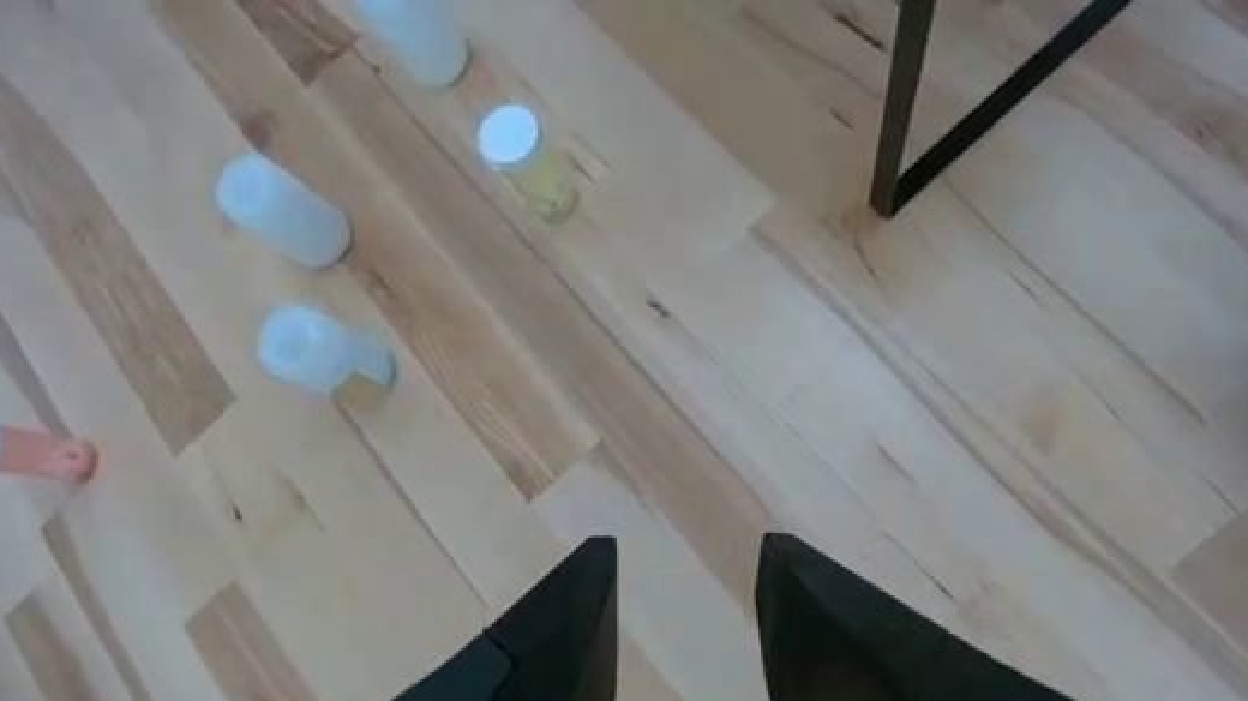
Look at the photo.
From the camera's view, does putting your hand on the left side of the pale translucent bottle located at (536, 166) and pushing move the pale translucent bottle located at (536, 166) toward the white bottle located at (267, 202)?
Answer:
No.
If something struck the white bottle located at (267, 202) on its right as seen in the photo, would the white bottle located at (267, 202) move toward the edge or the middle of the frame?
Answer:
The edge.
